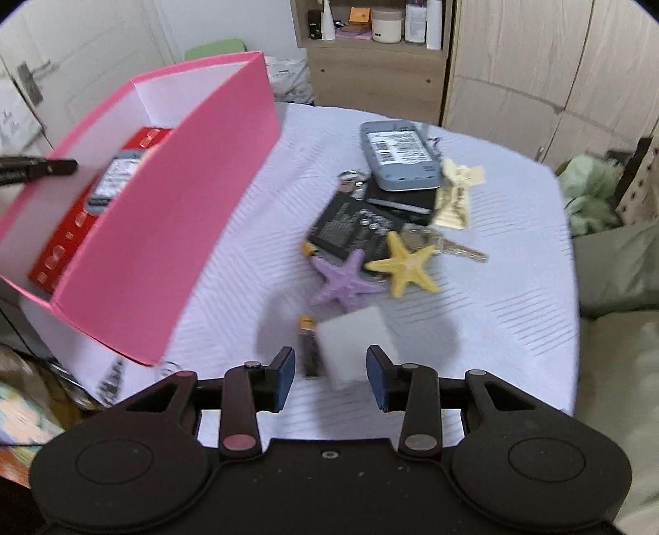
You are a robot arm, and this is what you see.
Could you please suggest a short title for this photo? Gripper above a cluttered white table
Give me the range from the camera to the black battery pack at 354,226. 0.232 m
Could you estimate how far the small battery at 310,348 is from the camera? 0.200 m
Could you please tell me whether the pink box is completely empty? No, there is a red item inside the pink box.
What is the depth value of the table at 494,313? 0.203 m
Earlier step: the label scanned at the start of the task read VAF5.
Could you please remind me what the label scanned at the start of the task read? The label read VAF5.
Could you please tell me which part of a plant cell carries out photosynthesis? The chloroplast
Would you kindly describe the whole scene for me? A black gripper reaches over a table with a white cover, where small items such as starfish shapes, keys and a pale block are gathered. A pink box with a red item inside stands on the left. Wooden cabinets, a shelf and greenish-grey seating are visible behind and to the right.
